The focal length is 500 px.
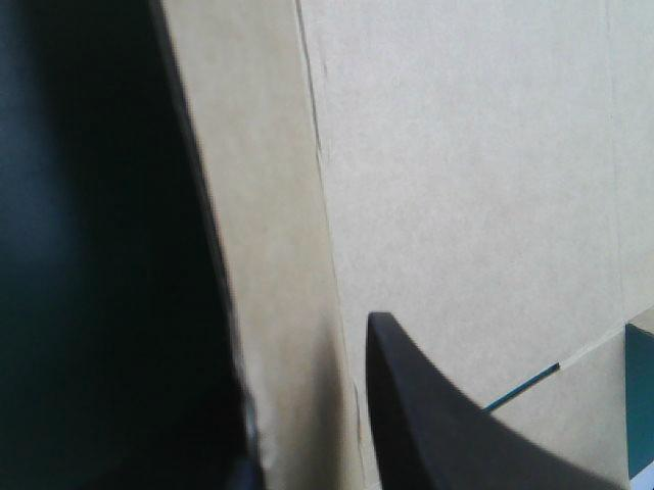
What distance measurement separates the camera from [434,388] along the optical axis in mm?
83

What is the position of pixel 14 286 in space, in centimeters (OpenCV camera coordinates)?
(-6.7, 1.4, 11.1)

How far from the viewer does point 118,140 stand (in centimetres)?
11.9

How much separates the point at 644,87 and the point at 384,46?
7.17 inches

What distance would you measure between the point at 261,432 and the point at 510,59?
0.191 meters

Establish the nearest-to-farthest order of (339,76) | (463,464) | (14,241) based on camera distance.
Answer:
(463,464) → (14,241) → (339,76)

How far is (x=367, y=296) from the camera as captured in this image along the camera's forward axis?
17.8cm

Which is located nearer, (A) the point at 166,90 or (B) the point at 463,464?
(B) the point at 463,464

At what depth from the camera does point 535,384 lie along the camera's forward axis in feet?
0.775

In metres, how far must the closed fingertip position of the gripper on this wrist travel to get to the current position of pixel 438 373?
0.037

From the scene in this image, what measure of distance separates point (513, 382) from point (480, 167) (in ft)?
0.322

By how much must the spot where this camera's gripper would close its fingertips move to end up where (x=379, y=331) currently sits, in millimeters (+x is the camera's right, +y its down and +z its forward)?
(10, -8, -16)

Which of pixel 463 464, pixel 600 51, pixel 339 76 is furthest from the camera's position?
pixel 600 51

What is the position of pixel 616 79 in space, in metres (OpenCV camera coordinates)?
(0.149, -0.072, 0.259)

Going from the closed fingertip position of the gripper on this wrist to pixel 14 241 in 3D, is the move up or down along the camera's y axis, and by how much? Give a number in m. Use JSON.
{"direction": "up", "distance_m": 0.027}

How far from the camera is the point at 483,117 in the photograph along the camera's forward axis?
206 millimetres

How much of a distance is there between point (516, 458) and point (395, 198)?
125 mm

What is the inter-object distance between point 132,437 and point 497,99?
0.586ft

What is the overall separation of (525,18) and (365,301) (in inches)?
5.52

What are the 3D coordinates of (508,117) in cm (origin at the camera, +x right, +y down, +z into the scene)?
(7.8, -4.3, 21.4)

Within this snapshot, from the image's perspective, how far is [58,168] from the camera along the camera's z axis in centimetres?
11.3

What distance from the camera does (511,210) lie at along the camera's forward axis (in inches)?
8.63

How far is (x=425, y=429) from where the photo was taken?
0.234 feet

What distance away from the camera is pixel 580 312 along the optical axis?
0.254 meters

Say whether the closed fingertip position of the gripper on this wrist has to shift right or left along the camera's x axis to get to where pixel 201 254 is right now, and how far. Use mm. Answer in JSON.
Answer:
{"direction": "left", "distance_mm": 33}

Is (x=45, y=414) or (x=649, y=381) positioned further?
(x=649, y=381)

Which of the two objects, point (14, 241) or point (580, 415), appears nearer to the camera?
point (14, 241)
